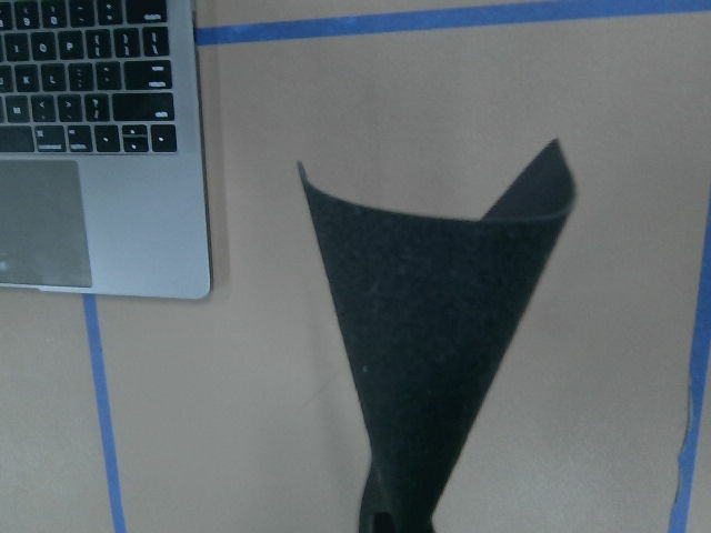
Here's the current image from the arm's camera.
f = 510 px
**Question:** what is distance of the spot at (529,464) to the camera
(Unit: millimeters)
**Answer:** 329

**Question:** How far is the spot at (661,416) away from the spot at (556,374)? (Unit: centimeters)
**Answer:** 6.7

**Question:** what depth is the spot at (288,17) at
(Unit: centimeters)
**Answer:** 29.7

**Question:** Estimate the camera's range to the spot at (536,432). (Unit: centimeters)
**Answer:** 32.4

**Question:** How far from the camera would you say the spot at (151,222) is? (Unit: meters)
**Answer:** 0.332

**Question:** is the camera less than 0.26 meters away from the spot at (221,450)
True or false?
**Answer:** False

